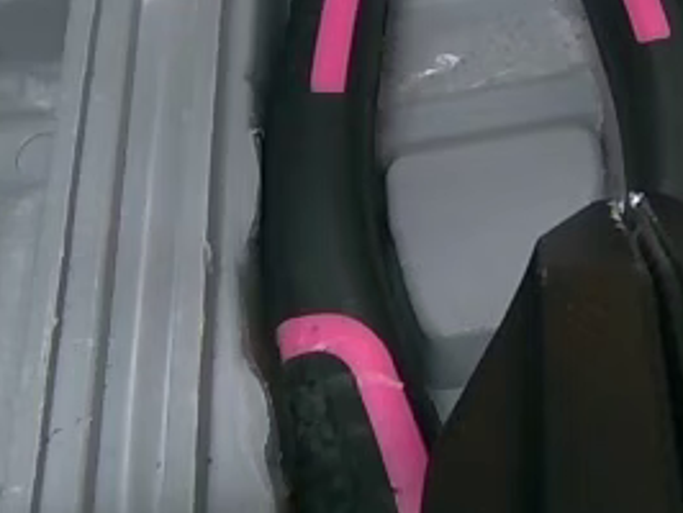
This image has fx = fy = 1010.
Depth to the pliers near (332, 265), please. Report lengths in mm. Roughly 115 mm from the viewpoint.
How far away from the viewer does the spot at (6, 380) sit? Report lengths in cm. Depth: 13.3 cm.
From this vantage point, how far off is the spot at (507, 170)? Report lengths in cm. 12.8 cm from the camera.
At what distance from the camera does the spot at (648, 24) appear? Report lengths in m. Looks like 0.118 m.
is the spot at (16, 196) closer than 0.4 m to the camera yes
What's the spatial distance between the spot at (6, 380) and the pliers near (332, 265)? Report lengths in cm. Somewhere around 4.5 cm.
